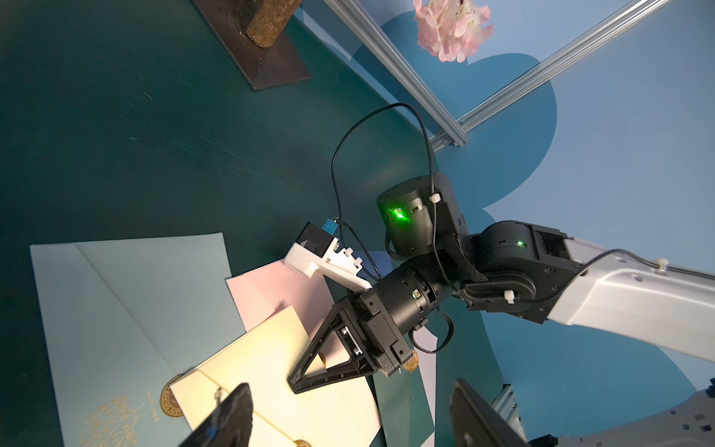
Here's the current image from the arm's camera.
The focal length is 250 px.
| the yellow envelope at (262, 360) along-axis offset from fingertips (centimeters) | 9.2 |
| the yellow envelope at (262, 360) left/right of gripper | left |
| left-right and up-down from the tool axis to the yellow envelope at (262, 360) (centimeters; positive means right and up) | (-8.0, -9.9) |
